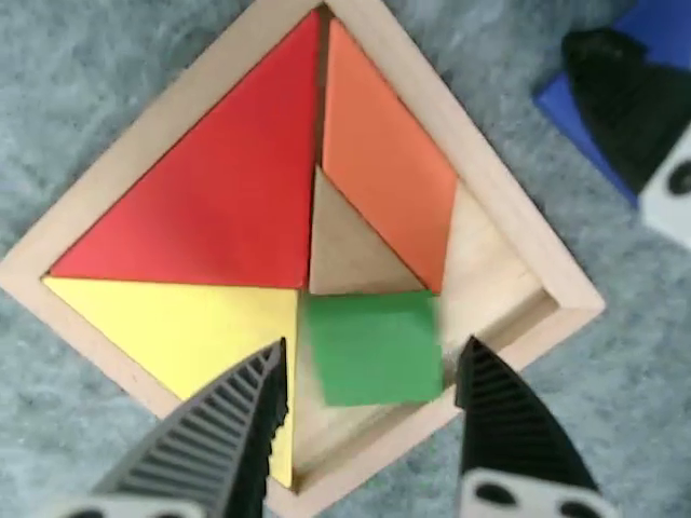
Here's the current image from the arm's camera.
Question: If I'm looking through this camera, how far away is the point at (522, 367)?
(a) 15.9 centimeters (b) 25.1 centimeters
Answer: a

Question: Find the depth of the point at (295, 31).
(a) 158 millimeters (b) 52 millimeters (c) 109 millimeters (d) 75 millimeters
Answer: c

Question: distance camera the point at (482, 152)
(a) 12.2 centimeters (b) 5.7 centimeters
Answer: a

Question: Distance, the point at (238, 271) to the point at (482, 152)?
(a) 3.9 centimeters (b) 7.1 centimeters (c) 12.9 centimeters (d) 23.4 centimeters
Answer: b

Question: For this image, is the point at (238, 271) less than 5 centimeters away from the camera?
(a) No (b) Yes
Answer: a

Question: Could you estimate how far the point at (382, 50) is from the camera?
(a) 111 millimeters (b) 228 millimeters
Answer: a

